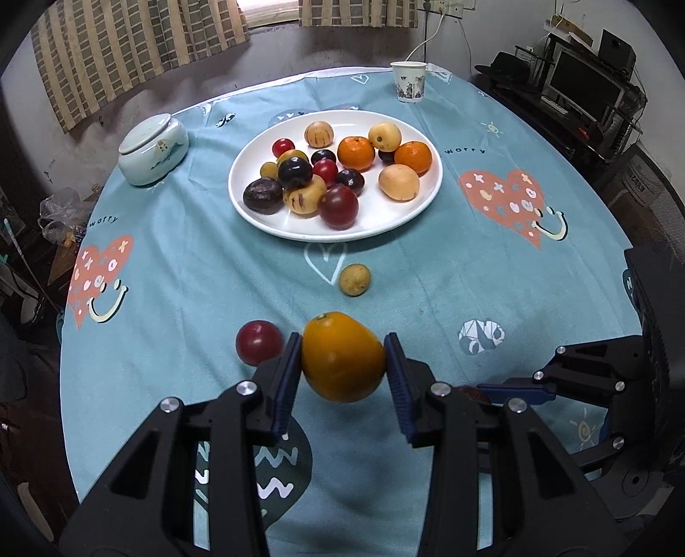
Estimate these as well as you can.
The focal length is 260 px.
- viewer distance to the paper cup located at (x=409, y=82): 39.2 centimetres
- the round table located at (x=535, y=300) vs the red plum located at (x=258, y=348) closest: The red plum
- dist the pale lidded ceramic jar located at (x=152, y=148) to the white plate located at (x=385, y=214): 36.0 centimetres
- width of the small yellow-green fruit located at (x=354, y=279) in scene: 2.7 centimetres
